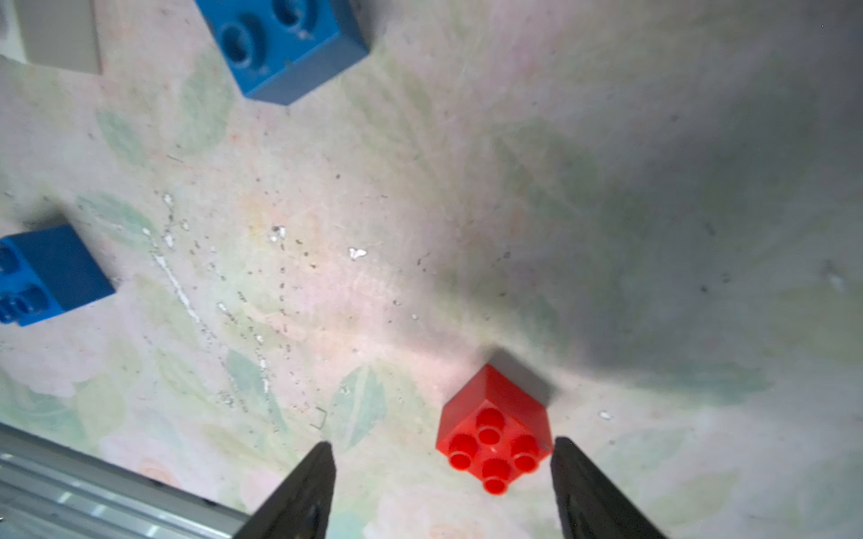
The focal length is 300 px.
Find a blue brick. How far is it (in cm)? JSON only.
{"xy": [289, 43], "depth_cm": 7.4}
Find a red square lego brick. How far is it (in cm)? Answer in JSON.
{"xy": [496, 431], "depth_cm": 10.8}
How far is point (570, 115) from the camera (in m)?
0.09
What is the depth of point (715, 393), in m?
0.11
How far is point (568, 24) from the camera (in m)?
0.08
